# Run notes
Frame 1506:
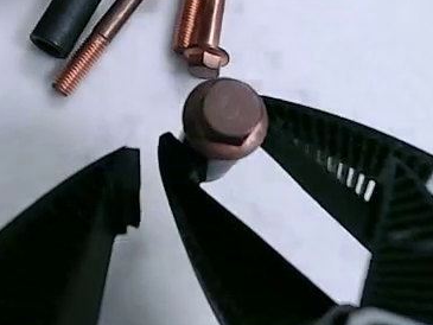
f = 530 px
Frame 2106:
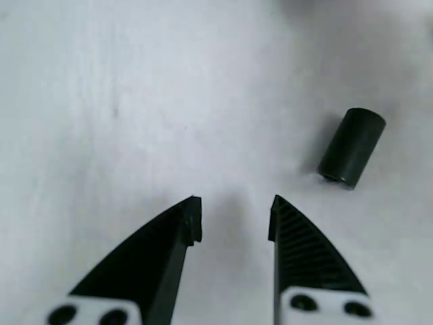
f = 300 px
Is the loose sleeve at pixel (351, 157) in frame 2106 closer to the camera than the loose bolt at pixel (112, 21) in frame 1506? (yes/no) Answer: yes
